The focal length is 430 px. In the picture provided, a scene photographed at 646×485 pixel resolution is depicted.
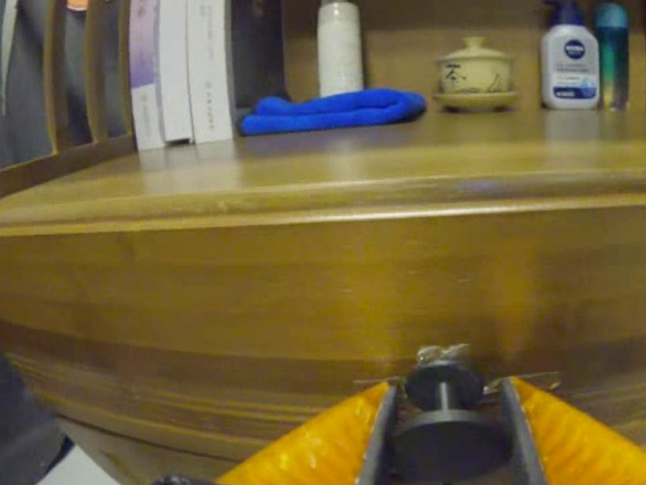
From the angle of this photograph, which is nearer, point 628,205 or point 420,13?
point 628,205

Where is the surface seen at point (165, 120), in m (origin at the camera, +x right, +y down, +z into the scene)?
(-0.142, -0.113, 0.339)

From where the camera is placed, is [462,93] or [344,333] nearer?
[344,333]

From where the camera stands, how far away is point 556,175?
0.378ft

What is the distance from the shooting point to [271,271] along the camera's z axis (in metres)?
0.138

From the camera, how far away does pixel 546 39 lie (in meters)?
0.339

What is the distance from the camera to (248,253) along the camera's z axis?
13.8 centimetres

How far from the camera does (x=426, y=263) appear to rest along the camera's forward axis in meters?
0.126

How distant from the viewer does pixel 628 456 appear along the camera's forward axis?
0.075 metres

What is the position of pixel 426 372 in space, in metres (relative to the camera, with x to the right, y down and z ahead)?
(0.031, 0.049, 0.131)

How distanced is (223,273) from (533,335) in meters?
0.106

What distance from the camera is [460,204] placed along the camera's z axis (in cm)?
12.2

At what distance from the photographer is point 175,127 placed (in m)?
0.339

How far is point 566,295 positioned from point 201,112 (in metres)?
0.309

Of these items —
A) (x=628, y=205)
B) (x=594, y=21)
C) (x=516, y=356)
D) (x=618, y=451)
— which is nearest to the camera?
(x=618, y=451)

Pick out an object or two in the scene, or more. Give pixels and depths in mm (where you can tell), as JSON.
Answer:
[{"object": "small lidded pot", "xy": [476, 72], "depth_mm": 333}, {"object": "white lotion bottle", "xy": [570, 59], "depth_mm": 333}, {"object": "round dark knob", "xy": [448, 423], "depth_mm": 106}, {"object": "wooden countertop", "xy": [518, 165]}, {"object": "folded blue cloth", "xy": [334, 112], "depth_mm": 318}, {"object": "white pump bottle", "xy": [340, 32], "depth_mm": 376}]

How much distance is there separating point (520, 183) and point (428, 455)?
0.098 m

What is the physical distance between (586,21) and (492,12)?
109 mm
